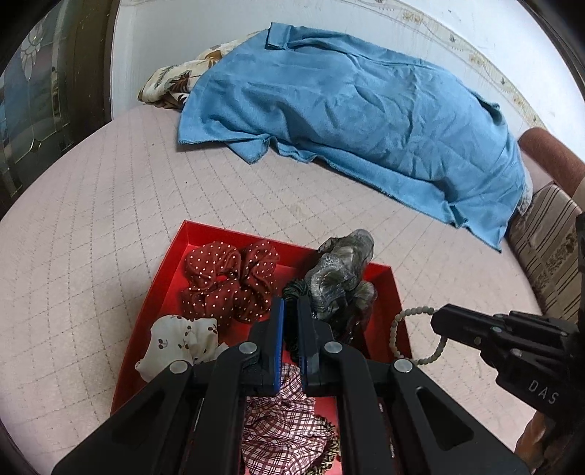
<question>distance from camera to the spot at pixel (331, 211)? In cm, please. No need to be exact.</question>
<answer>Approximately 35 cm.</answer>
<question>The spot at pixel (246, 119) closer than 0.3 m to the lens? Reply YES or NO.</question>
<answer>NO.</answer>
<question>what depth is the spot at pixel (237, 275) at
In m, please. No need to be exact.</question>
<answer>Approximately 0.20 m.</answer>
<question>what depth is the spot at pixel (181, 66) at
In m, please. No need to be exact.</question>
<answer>Approximately 0.44 m.</answer>
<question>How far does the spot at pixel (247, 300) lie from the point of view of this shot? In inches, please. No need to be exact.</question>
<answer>Approximately 7 in.</answer>
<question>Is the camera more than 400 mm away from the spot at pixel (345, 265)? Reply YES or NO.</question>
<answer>NO.</answer>
